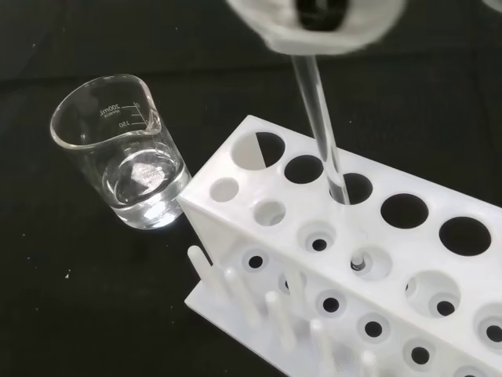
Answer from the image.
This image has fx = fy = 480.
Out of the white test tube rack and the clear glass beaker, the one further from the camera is the clear glass beaker.
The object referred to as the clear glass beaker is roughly 0.113 m long.
